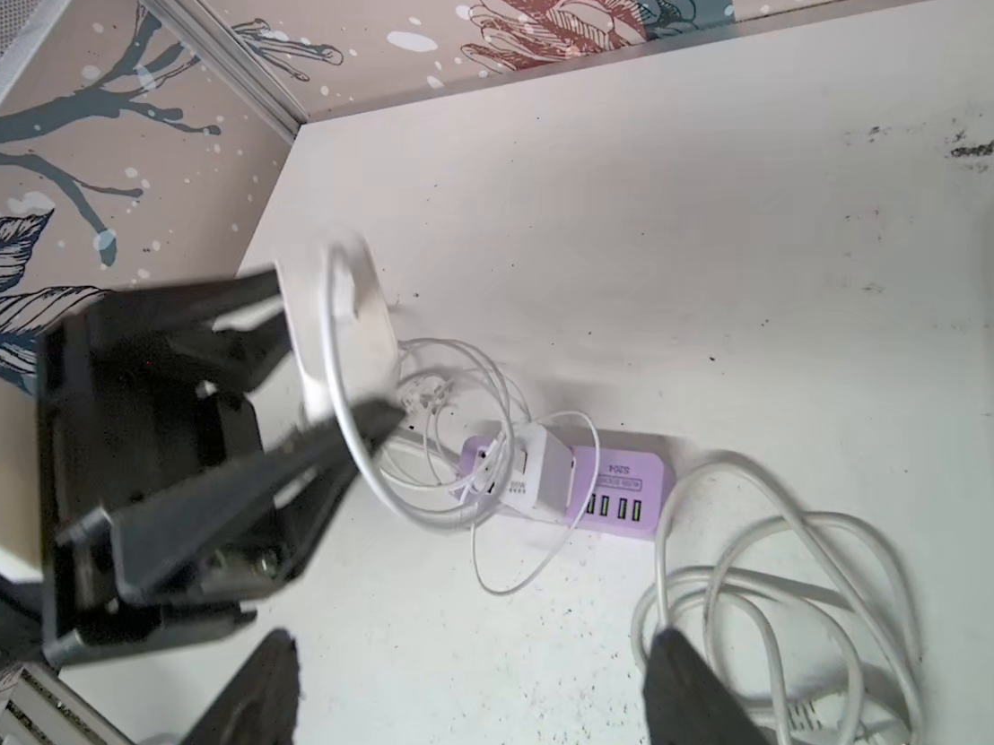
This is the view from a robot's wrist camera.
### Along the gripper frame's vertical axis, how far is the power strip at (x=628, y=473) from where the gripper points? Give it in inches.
down: 7 inches

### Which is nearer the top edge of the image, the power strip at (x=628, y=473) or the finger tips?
the power strip at (x=628, y=473)

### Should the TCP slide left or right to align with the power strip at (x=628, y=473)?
right

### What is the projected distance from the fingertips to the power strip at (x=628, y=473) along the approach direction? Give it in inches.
10 inches

